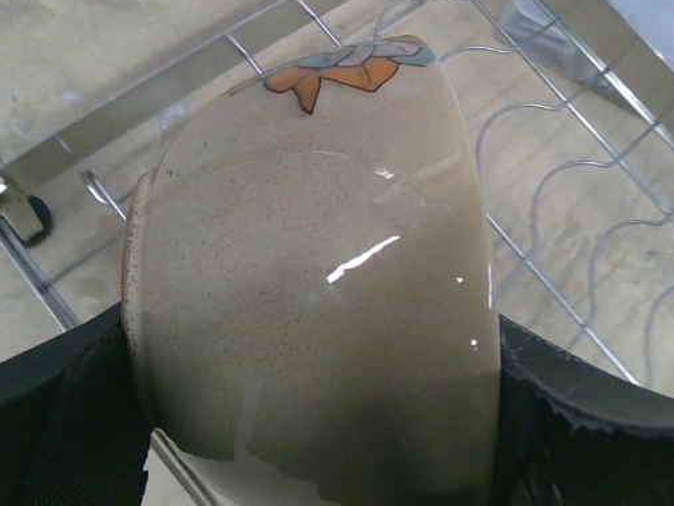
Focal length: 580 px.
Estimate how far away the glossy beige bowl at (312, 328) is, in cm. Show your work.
Actual size: about 6.1 cm
Opposite edges: (123, 310), (488, 265)
Apparent size = sqrt((488 - 123)^2 + (310 - 265)^2) = 368 px
Distance from the camera = focal length * actual size / apparent size = 580 * 6.1 / 368 = 9.6 cm
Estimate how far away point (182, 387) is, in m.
0.09
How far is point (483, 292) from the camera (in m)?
0.09
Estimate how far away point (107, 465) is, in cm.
10.4
